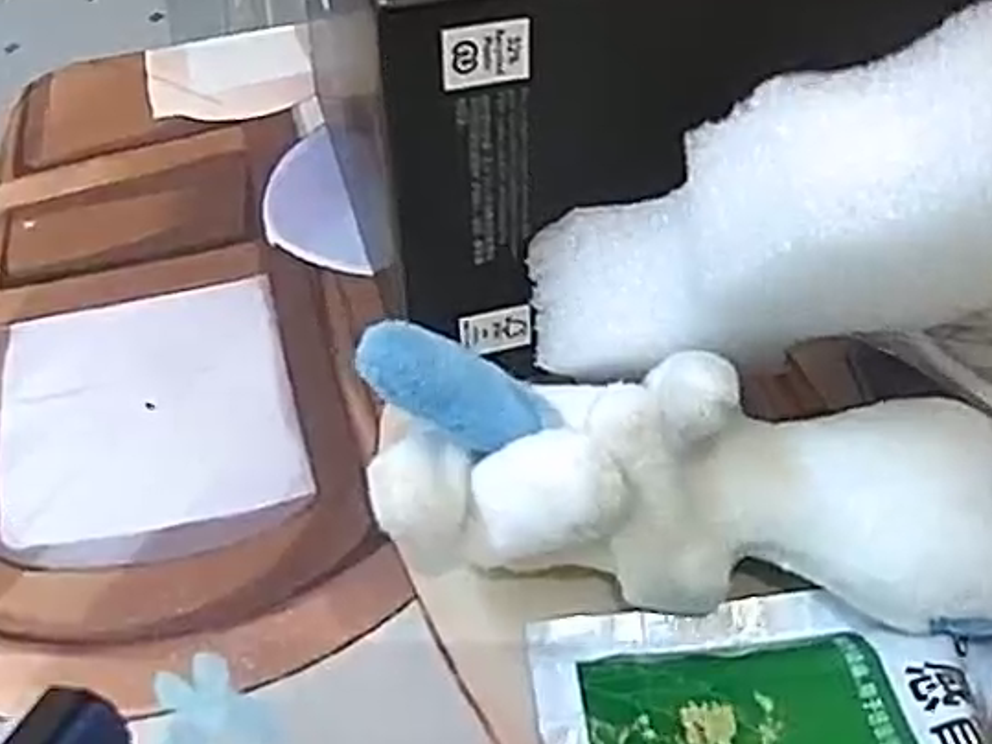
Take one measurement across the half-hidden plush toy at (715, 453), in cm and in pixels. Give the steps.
Physical size ≈ 3.5 cm
Edge pixels: (702, 612), (723, 359)
Size in pixels = √((723 − 702)² + (612 − 359)²) = 254 px
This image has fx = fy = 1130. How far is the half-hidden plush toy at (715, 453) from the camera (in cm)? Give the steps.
Distance from the camera = focal length × physical size ÷ size in pixels = 1130 × 3.5 ÷ 254 = 15.6 cm
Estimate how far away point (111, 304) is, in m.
0.213
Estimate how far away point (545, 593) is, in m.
0.167
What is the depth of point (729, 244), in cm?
13.6
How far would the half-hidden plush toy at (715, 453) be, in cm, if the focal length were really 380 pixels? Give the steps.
Distance from the camera = focal length × physical size ÷ size in pixels = 380 × 3.5 ÷ 254 = 5.2 cm
